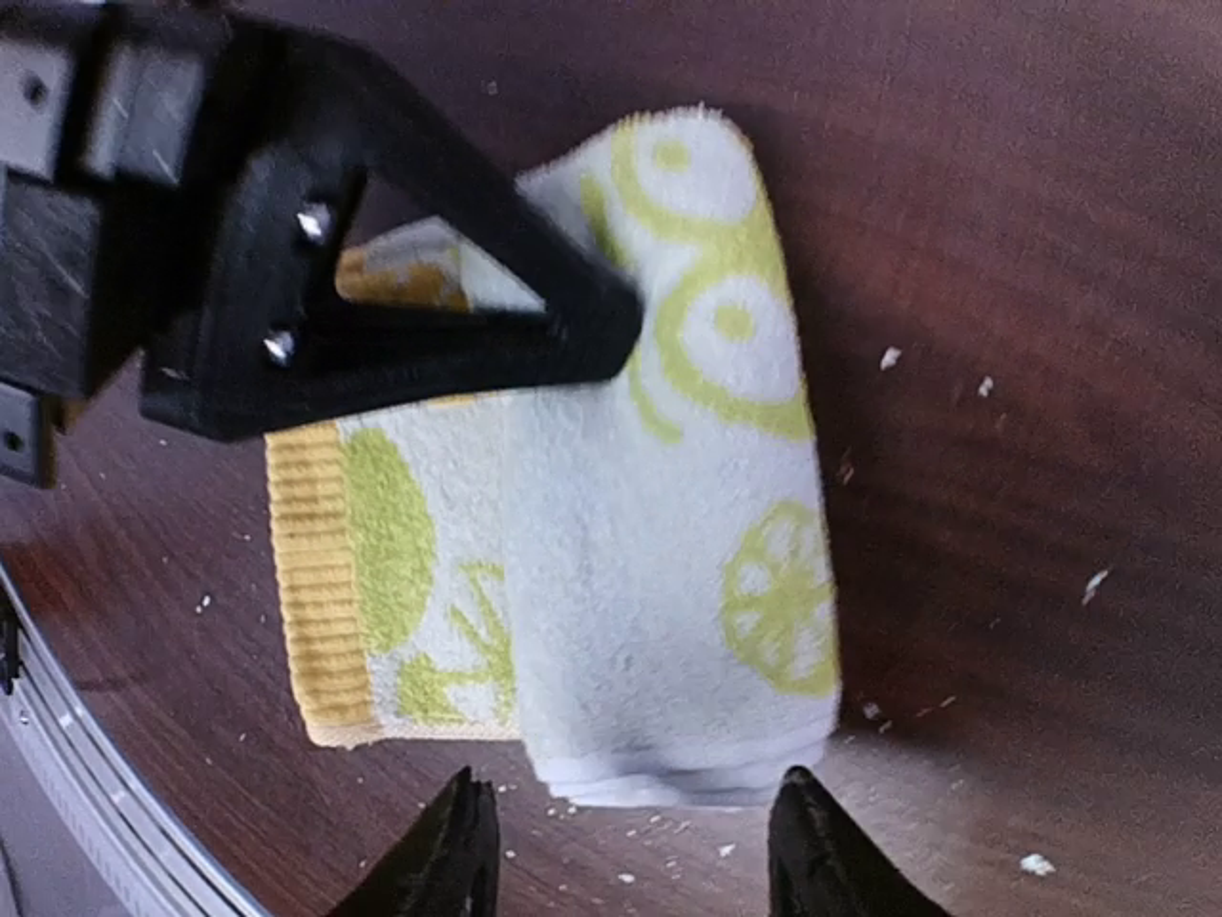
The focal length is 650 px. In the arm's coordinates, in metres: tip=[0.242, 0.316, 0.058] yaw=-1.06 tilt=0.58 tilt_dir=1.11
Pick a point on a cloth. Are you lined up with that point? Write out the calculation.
Cloth: pixel (583, 574)
Where the gripper would land: (659, 767)
Offset right in the image: about -0.016 m
Offset up in the image: about 0.034 m
Image right, in the arm's axes = (cos(yaw), sin(yaw)) = (cos(-1.06), sin(-1.06)) = (0.489, -0.872)
Image up, in the arm's axes = (-sin(yaw), cos(yaw)) = (0.872, 0.489)
Move = offset right * image right + offset up * image up = -0.016 * (0.489, -0.872) + 0.034 * (0.872, 0.489) = (0.022, 0.031) m
Goal = tip + move = (0.242, 0.316) + (0.022, 0.031) = (0.264, 0.347) m
Length of the move = sqrt(0.022^2 + 0.031^2) = 0.038 m
Lined up (within 0.02 m)? 0.038 >= 0.02, so no
